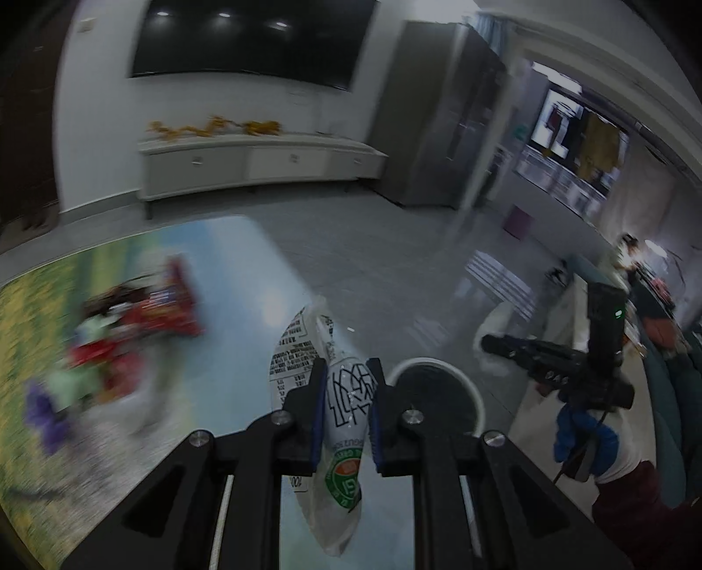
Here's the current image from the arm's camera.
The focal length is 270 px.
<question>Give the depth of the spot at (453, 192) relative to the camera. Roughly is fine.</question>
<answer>8ft</answer>
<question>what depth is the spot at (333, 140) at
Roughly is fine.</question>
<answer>6ft</answer>
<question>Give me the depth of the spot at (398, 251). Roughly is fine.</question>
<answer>5ft</answer>
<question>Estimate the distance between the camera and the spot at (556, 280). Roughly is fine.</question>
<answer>7ft</answer>
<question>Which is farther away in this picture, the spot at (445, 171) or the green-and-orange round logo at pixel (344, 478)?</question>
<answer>The spot at (445, 171)</answer>
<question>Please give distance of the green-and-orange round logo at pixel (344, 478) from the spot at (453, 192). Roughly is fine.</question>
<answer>10ft</answer>
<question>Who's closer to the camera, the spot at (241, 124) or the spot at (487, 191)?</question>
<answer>The spot at (241, 124)</answer>
